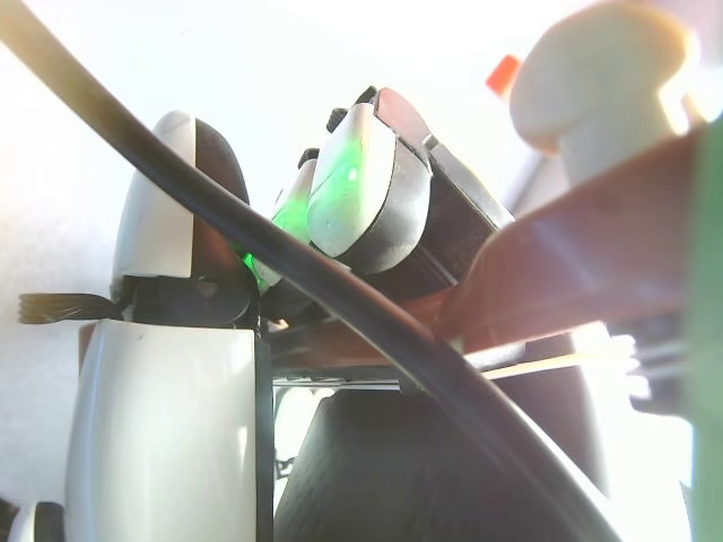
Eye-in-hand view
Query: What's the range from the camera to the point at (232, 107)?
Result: Approximately 21.7 cm
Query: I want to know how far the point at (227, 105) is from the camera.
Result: Approximately 21.5 cm
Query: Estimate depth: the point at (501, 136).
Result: Approximately 34.5 cm
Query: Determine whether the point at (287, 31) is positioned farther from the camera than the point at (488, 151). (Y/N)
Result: N
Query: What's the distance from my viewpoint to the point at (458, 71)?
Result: Approximately 27.4 cm
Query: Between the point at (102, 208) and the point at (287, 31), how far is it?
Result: Approximately 14.9 cm
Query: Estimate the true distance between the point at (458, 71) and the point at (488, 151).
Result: Approximately 9.7 cm
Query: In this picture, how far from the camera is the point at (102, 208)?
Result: Approximately 21.5 cm
